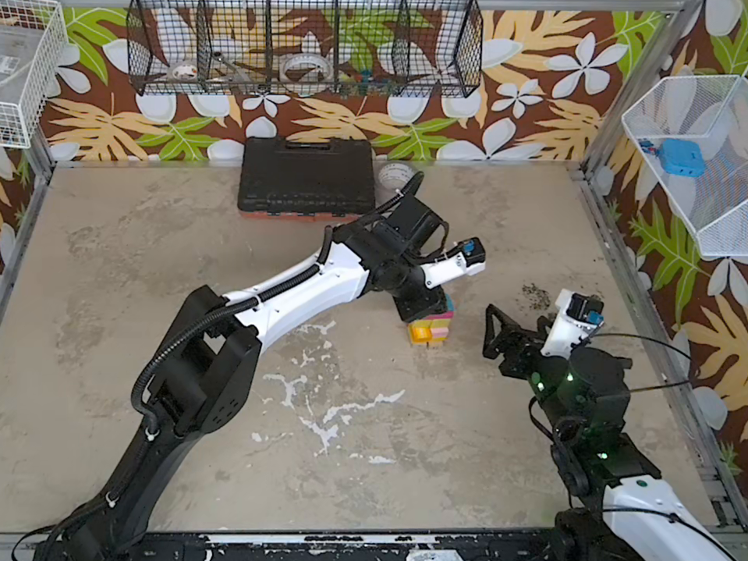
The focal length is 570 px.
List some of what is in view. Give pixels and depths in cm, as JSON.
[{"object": "black wire basket", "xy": [206, 30], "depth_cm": 98.8}, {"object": "blue object in basket", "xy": [683, 158], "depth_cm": 87.4}, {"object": "white tape roll", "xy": [303, 67], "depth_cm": 100.8}]
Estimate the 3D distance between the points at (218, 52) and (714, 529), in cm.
105.2
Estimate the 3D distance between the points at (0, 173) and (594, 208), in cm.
119.6
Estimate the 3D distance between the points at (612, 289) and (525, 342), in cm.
41.5
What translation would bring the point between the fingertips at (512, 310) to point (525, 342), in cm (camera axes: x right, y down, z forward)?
-2.4, 2.6, -10.2
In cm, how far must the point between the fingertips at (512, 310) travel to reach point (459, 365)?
15.5
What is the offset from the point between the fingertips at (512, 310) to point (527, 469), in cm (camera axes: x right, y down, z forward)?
2.2, 23.3, -0.1
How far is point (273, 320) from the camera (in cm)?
57.6
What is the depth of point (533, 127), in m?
1.192
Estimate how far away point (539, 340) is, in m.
0.742
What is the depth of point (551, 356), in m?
0.742
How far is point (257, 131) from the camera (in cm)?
120.5
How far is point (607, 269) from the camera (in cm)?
107.2
